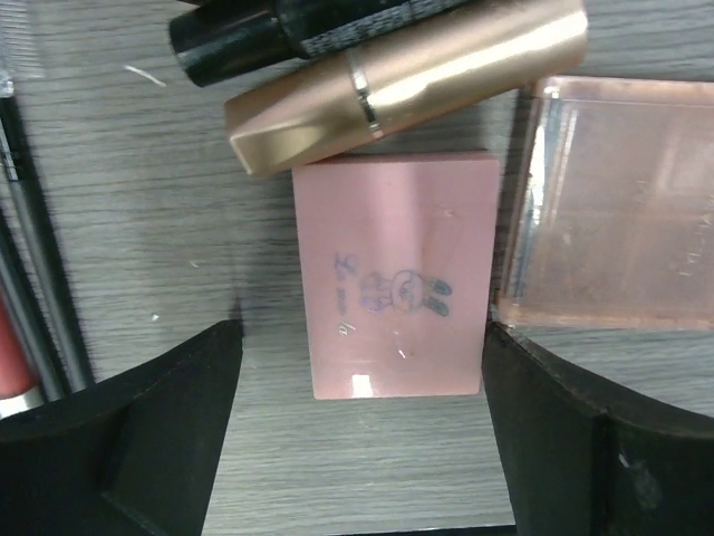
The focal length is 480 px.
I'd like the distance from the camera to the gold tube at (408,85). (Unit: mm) 102
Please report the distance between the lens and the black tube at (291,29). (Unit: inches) 3.9
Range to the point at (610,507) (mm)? 70
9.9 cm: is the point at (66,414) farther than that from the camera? no
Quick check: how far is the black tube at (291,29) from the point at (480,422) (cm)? 13.7
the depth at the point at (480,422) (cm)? 16.8
